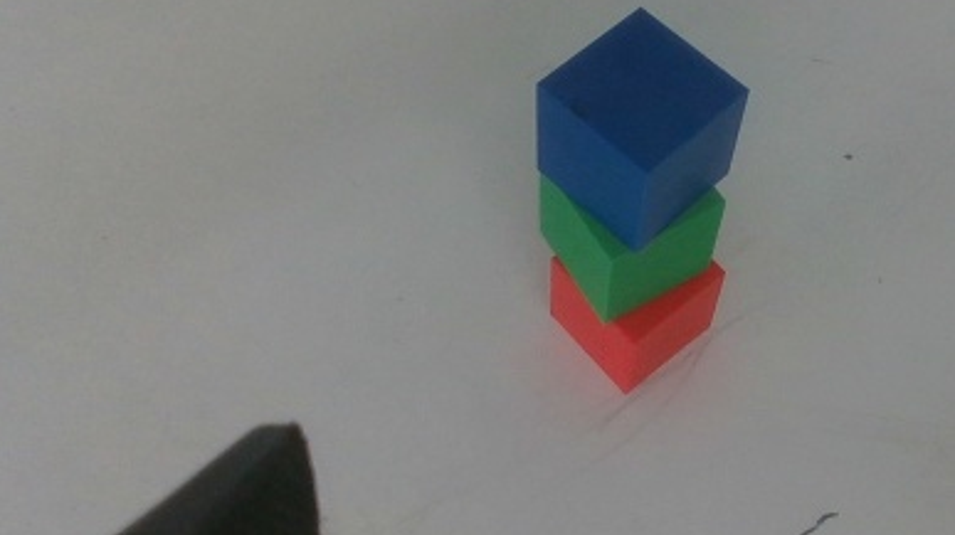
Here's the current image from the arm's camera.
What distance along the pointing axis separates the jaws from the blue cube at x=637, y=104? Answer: 24.1 cm
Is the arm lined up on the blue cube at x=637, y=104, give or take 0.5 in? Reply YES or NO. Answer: NO
